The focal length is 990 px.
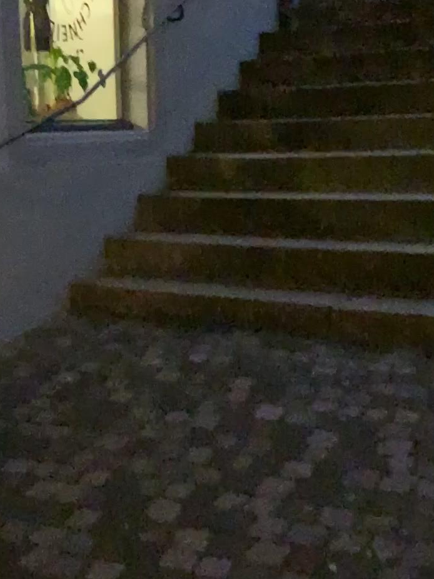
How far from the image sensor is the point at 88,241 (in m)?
4.52

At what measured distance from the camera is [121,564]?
2400mm

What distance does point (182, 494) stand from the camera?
2708 millimetres

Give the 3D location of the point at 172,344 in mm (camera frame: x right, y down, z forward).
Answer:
(-171, 213, 3861)

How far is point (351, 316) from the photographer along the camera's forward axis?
385 centimetres

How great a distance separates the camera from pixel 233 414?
320cm

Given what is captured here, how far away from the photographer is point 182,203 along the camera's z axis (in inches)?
195

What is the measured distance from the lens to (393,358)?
3.57 metres

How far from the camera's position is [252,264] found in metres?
4.33

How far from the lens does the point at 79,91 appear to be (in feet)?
15.5
